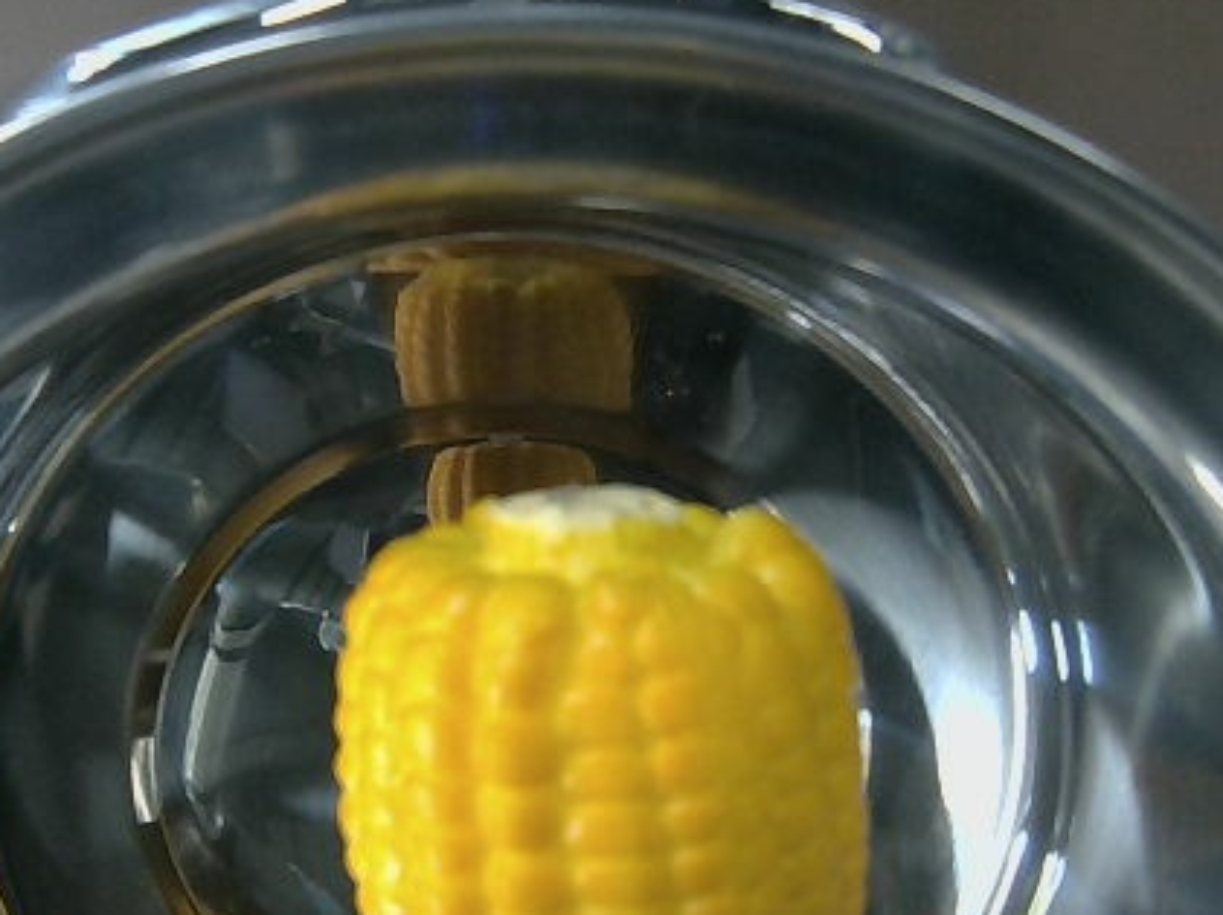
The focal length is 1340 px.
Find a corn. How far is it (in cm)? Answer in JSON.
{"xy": [599, 762], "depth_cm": 11.2}
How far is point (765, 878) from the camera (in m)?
0.12
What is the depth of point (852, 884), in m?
0.13
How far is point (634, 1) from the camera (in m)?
0.14
